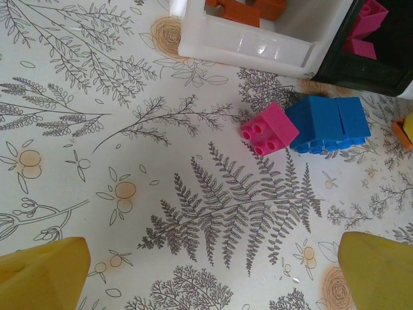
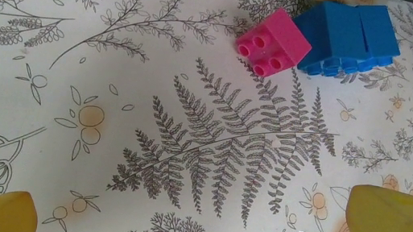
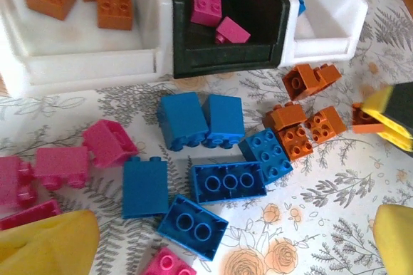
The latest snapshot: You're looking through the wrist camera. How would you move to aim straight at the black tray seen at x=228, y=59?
0.2 inches to the left, 0.3 inches up.
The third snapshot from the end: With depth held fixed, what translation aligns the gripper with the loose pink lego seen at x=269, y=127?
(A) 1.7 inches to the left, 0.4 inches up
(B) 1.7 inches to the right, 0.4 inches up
(B)
